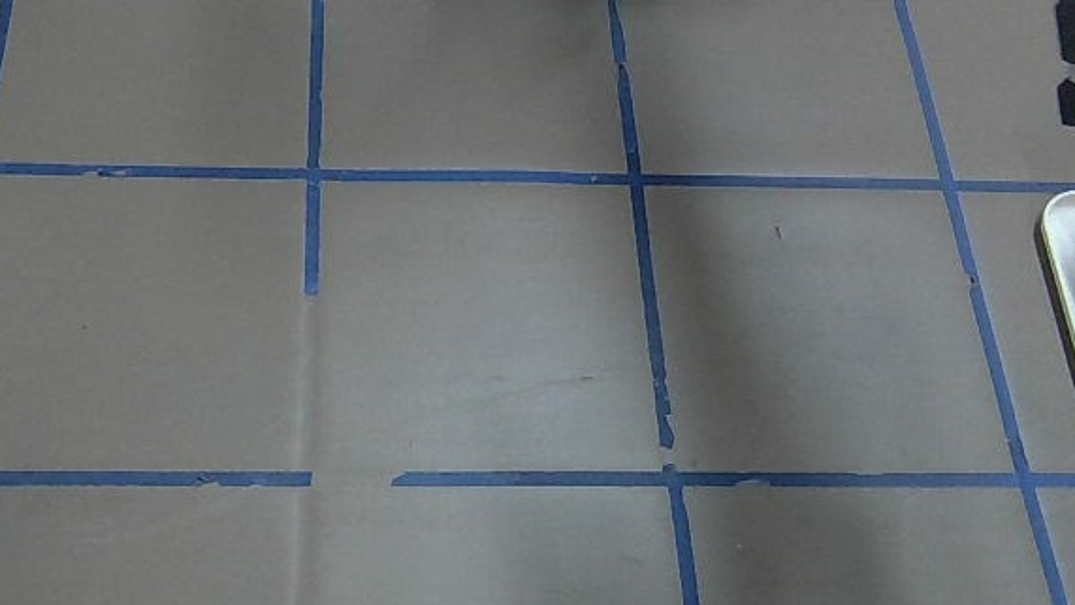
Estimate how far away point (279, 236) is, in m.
0.94
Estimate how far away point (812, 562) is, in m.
0.84
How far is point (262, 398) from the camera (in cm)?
87.6
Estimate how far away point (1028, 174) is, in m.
0.99
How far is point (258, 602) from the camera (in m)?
0.81
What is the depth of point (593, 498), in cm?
85.6
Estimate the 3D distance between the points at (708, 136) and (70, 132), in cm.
48.2
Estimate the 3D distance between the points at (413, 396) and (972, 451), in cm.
37.8
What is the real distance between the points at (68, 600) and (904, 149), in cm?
68.6
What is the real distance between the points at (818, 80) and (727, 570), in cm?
41.6
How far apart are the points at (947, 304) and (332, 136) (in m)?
0.46
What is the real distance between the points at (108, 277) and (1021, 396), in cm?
63.8
